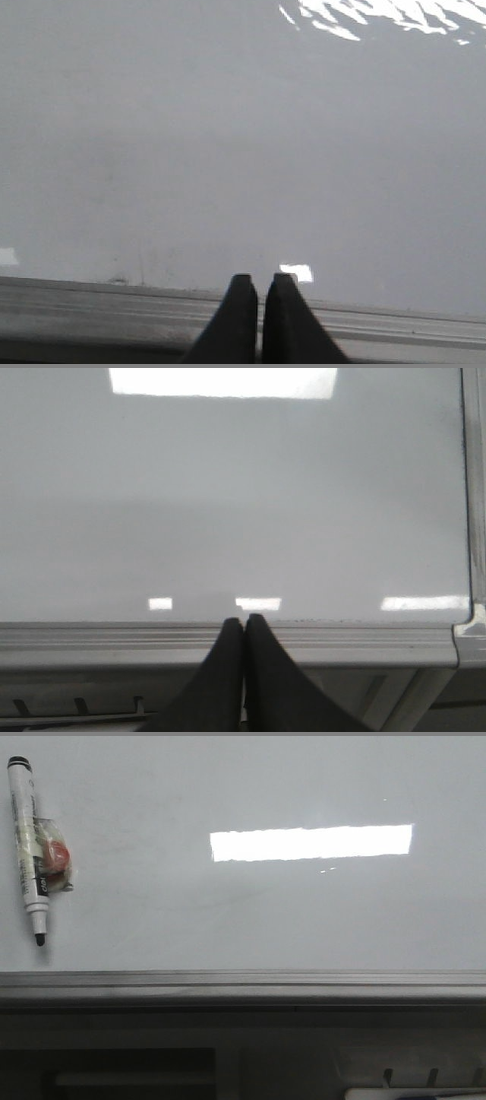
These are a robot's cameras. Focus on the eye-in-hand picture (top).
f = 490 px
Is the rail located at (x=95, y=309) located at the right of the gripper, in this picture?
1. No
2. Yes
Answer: 1.
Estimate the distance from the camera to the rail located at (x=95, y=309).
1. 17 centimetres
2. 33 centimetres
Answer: 1.
